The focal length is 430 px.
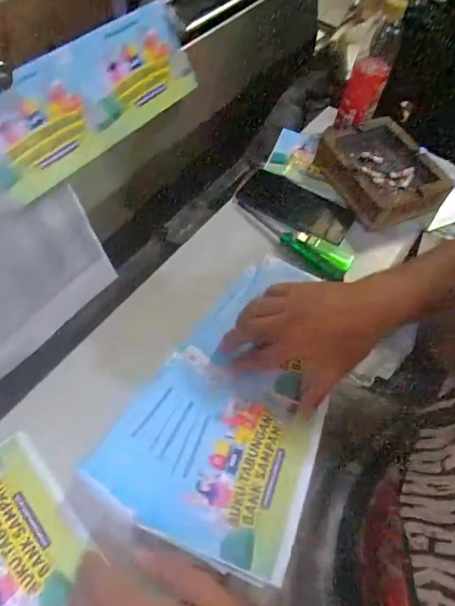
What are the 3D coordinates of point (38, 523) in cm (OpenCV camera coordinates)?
(-16.4, 19.2, 37.5)

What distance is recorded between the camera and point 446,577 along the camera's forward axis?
12.62 inches

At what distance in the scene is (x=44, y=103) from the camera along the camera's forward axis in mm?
446

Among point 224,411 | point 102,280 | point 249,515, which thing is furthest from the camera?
point 102,280

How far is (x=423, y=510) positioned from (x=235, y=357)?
8.36 inches

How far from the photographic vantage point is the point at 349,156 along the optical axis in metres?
0.65

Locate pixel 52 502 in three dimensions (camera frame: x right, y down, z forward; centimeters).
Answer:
(-15.7, 17.9, 38.6)

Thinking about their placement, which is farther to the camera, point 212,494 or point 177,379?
point 177,379

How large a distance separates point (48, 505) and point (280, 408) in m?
0.23

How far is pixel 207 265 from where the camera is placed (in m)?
0.56

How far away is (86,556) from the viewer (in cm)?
36.6

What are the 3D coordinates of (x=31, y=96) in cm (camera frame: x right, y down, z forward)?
(-19.8, -20.8, 43.3)

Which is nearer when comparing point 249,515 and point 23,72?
point 249,515

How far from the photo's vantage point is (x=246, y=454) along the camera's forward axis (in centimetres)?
39.6

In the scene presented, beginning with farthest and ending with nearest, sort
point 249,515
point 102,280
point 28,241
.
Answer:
point 102,280 > point 28,241 > point 249,515

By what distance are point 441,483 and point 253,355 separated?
20.1 centimetres

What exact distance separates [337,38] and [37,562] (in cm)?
142.9

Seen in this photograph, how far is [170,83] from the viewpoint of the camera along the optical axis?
575 millimetres

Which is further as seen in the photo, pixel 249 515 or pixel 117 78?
pixel 117 78

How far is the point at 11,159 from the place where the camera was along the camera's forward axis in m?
0.43

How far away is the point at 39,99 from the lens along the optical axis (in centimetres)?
44.1

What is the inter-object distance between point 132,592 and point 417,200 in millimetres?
574

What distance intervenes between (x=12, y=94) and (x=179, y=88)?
23.5 centimetres
